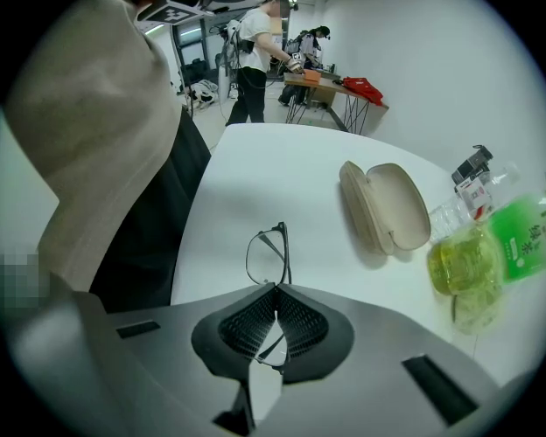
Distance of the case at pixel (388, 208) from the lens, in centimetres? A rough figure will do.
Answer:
19 centimetres
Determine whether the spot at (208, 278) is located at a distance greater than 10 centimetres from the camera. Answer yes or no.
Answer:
yes
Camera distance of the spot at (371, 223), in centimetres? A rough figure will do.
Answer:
15 centimetres
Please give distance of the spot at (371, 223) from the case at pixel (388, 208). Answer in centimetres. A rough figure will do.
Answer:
10 centimetres
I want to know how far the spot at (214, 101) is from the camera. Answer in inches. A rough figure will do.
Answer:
86 inches
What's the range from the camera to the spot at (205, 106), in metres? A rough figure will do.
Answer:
2.08 metres
